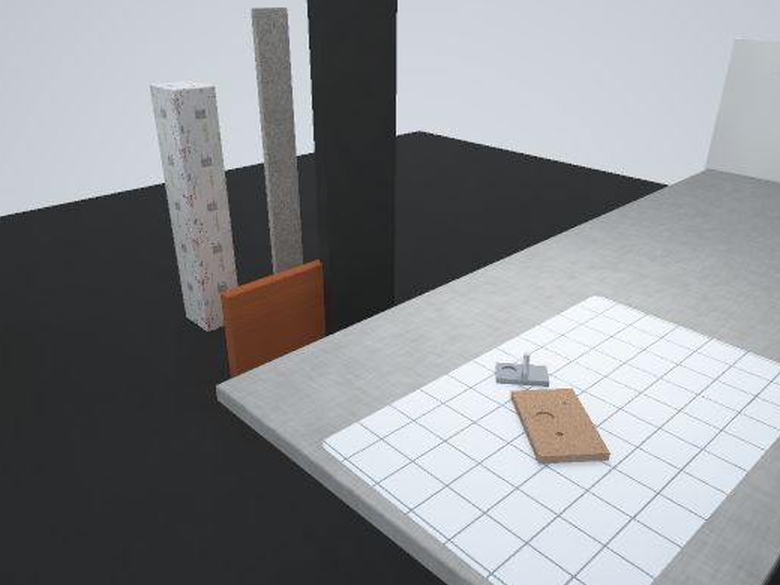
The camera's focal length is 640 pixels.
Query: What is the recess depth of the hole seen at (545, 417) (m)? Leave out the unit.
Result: 0.003
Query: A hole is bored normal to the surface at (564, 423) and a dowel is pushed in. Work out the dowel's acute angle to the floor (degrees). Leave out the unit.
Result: 90
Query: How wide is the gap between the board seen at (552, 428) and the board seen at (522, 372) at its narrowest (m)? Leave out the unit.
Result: 0.023
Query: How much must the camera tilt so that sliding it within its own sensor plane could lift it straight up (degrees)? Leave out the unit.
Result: 26
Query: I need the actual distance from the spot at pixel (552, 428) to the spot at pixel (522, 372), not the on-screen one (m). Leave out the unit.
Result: 0.131
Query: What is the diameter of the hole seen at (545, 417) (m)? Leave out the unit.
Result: 0.027
